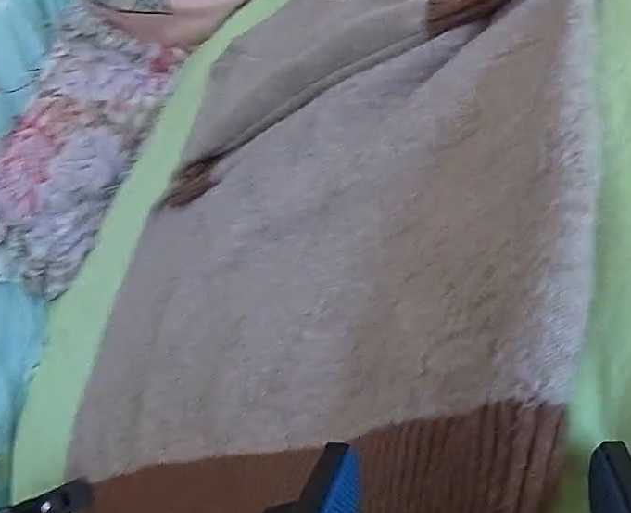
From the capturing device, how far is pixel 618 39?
0.19 m

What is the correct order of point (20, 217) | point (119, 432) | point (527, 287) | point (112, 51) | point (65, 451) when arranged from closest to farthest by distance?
point (527, 287) < point (119, 432) < point (65, 451) < point (20, 217) < point (112, 51)

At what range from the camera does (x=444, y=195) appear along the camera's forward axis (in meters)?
0.21

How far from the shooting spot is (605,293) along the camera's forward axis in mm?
130

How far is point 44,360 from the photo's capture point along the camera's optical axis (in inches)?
27.16

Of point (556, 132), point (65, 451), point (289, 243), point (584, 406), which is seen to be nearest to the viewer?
point (584, 406)

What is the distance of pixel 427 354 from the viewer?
0.551ft

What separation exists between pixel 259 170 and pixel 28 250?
1.812 feet

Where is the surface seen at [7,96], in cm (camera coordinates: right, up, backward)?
(-52.6, 26.7, -82.8)

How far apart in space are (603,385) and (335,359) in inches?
4.55

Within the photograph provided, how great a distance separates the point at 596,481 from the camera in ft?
0.31

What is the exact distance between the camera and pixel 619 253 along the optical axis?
0.13m

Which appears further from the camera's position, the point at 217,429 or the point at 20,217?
the point at 20,217

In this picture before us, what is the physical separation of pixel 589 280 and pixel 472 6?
0.22 metres

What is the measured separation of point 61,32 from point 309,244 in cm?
81.9

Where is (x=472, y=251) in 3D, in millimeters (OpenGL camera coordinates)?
(49, 2, -176)

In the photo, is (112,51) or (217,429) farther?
(112,51)

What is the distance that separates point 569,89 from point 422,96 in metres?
0.10

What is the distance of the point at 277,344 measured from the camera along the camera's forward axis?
10.23 inches

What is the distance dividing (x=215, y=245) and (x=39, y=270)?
544mm

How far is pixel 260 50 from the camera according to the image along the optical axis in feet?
1.91

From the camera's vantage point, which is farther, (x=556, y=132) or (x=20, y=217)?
(x=20, y=217)

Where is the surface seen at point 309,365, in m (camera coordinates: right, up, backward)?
(-0.003, -0.043, -0.229)
